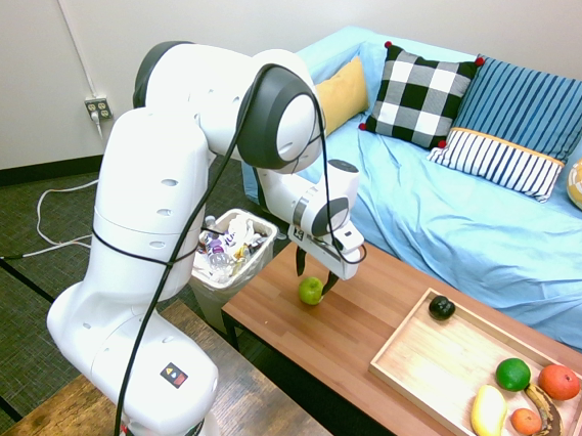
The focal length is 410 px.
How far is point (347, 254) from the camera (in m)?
0.900
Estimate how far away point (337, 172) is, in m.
0.812
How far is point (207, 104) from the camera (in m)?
0.410
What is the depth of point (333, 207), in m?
0.784
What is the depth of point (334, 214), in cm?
78.4
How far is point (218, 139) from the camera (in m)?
0.408
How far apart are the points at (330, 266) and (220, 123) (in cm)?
61.2
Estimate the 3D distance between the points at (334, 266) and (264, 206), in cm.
23.6
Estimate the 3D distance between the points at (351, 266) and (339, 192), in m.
0.194
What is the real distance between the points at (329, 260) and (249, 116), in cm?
60.2
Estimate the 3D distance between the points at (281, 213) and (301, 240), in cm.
20.0
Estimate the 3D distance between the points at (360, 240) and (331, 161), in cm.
19.0
